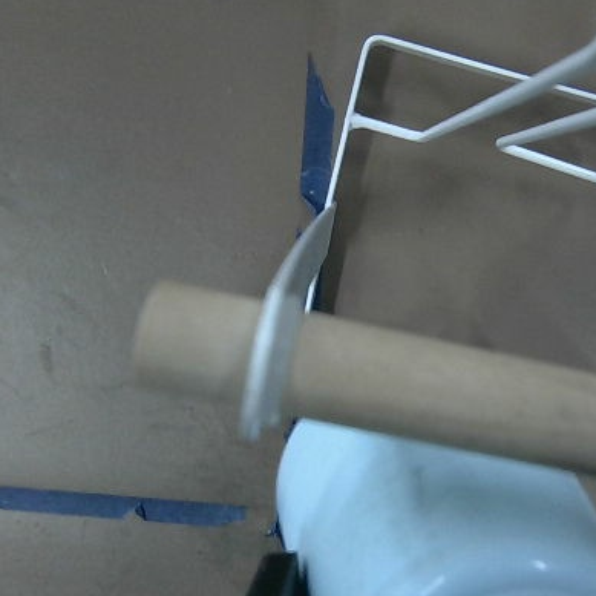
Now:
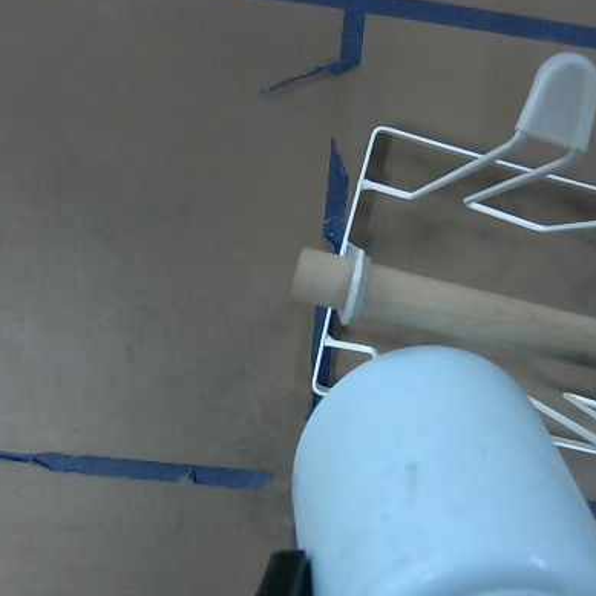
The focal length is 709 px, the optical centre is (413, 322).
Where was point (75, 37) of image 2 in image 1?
out of view
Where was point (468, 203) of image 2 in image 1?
[503, 146]
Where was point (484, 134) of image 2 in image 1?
[530, 44]
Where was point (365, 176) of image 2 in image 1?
[355, 110]
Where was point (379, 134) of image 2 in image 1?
[374, 46]
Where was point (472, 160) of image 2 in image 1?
[514, 84]
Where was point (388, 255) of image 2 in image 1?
[390, 219]
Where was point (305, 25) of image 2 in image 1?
out of view
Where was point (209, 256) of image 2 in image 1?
[144, 224]
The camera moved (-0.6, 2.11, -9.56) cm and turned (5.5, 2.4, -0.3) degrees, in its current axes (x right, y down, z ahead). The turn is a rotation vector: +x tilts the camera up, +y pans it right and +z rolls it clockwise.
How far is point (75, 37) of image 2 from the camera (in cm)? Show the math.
In image 1: out of view, so can't triangulate
Estimated depth ≈ 32.5 cm
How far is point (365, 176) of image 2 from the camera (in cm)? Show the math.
In image 1: (355, 110)
Lens distortion: small
Corrected for the turn = (355, 110) rotated by (-5.5, -2.4, 0.3) degrees = (328, 181)
Shift in x = 328 − 365 = -37 px
Pixels from centre = 328 − 413 = -85 px
Depth = (focal length × move right − pixels from centre × move ahead) / shift = (709 × (-0.6) − (-85) × (-9.56)) / (-37) = (-425.4 − 812.6) / (-37) = -1238 / (-37) = 33.5 cm
